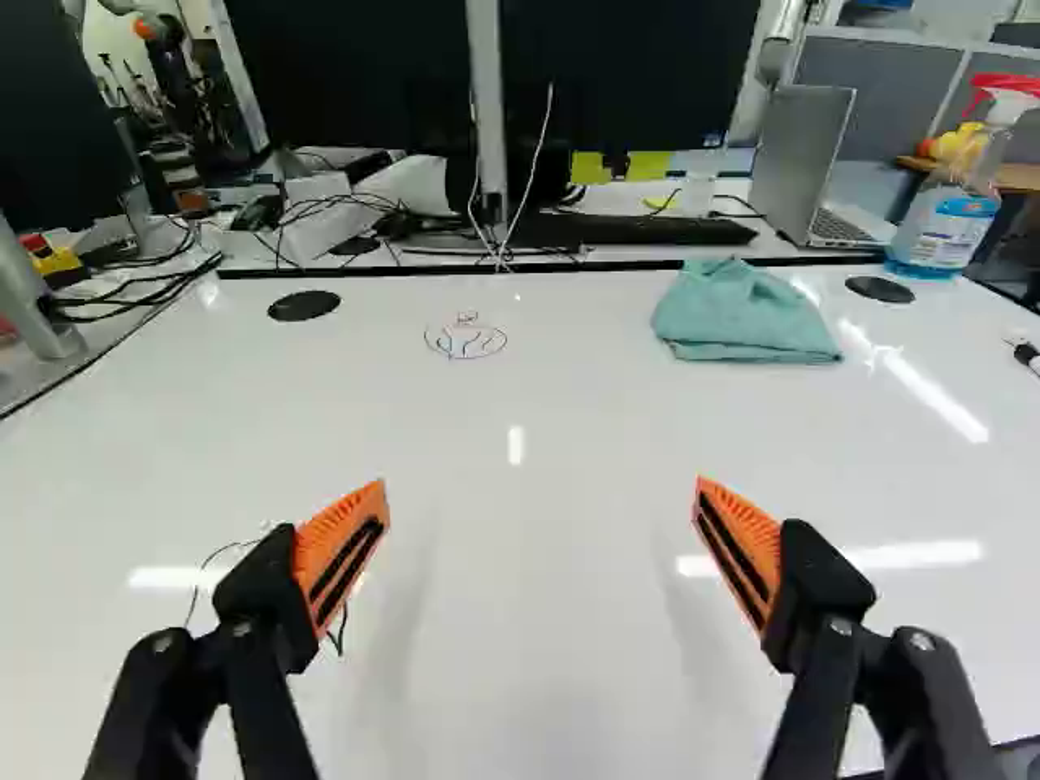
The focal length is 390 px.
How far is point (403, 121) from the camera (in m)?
0.61
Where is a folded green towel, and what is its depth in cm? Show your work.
Location: (746, 314)
Endpoints: (655, 311), (819, 311)
Size in pixels = 819 - 655 = 164 px
Physical size ~ 19.5 cm
Distance from the camera = focal length * physical size / size in pixels = 390 * 19.5 / 164 = 46.4 cm
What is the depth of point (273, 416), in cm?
33.5
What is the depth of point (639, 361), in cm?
42.4
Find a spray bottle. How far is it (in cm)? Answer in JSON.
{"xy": [951, 202], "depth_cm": 53.5}
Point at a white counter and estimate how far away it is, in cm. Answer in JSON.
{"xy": [506, 423], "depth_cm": 33.7}
